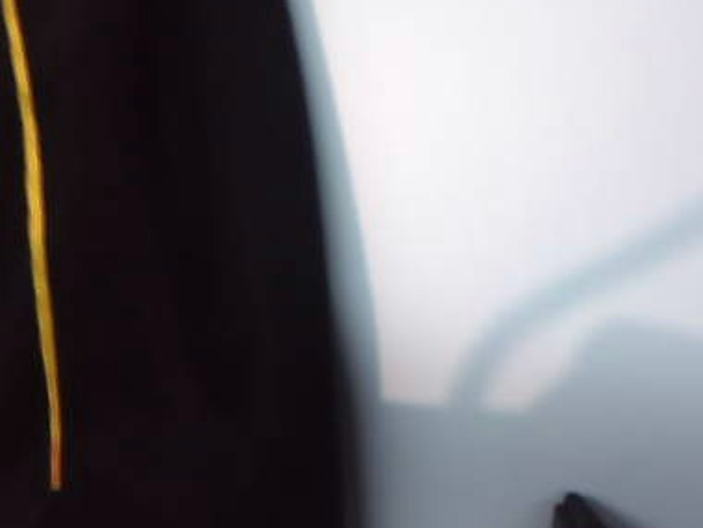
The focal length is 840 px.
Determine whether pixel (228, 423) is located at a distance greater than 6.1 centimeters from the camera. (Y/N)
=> Y
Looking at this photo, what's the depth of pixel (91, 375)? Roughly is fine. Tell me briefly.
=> About 14 centimeters.
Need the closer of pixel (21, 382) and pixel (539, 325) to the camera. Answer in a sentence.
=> The closer one is pixel (539, 325).
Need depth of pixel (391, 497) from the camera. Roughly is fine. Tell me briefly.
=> Close to 13 centimeters.
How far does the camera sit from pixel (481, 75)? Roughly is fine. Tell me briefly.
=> Approximately 10 centimeters.
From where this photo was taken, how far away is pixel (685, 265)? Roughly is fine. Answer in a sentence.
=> I'd say 10 centimeters.
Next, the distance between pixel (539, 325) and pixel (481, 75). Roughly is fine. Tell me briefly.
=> Estimated: 3 centimeters.
